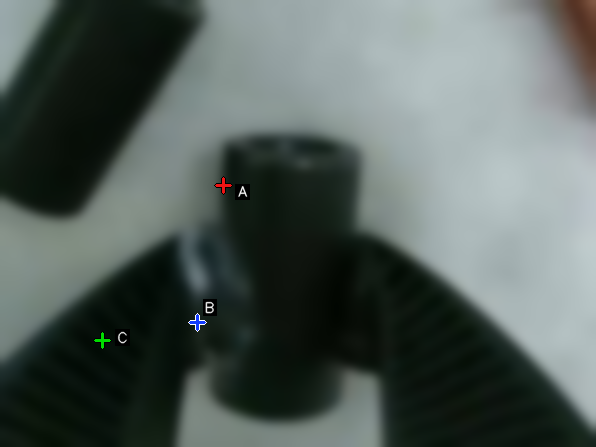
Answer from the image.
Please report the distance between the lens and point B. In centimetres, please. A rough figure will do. 12 cm
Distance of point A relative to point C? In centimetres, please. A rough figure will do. 3 cm
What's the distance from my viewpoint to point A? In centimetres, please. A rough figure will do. 12 cm
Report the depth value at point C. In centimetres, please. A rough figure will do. 11 cm
